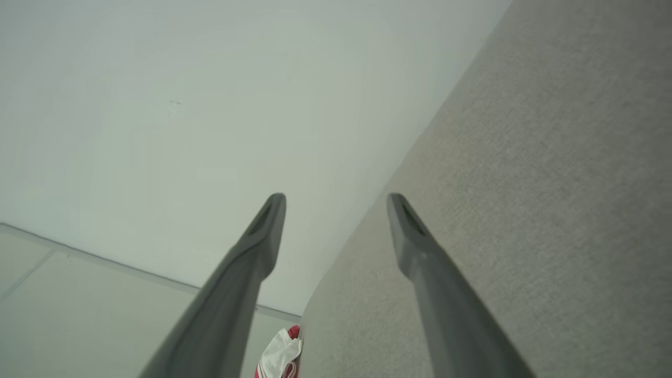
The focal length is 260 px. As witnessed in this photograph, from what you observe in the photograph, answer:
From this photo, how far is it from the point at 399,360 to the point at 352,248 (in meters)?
0.276

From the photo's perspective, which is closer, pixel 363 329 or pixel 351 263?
pixel 363 329

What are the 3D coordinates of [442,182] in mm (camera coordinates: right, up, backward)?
(126, 3, -299)

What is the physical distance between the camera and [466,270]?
0.707ft

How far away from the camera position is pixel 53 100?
2.163 feet

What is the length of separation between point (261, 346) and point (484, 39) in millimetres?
1241

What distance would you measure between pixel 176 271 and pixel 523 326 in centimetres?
122.2

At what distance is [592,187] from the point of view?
0.488ft

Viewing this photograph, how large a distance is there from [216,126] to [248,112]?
10.3cm

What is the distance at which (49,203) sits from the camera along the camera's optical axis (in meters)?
0.892

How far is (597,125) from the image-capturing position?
0.158 meters

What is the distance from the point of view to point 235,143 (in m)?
0.676

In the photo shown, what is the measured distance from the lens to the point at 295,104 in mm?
599

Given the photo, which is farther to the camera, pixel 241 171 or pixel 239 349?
pixel 241 171

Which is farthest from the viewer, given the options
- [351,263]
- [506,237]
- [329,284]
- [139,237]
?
[139,237]

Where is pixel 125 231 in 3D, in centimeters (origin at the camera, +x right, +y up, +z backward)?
(-78.2, -17.1, -93.8)

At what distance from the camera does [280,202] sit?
0.100 m

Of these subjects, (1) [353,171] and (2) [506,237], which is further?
(1) [353,171]

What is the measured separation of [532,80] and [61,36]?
0.924m

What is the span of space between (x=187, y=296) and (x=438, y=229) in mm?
1160

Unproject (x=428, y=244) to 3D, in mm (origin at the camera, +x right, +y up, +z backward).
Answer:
(29, -18, -80)

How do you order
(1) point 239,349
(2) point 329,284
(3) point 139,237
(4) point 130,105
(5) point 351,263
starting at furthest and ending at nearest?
(3) point 139,237, (4) point 130,105, (2) point 329,284, (5) point 351,263, (1) point 239,349

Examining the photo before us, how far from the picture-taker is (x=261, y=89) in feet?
1.929
